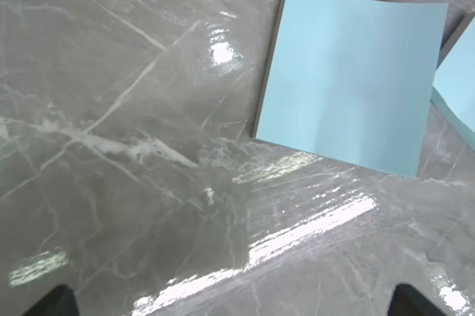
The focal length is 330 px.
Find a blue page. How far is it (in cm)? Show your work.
Location: (354, 52)
Edges: (270, 61), (431, 91)
Size in pixels = √((431 - 270)² + (91 - 61)²) = 164 px
True size ≈ 7.8 cm
Depth = focal length × true size / size in pixels = 330 × 7.8 / 164 = 15.7 cm
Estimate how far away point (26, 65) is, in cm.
13.7
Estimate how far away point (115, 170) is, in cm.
14.4
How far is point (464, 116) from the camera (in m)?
0.181
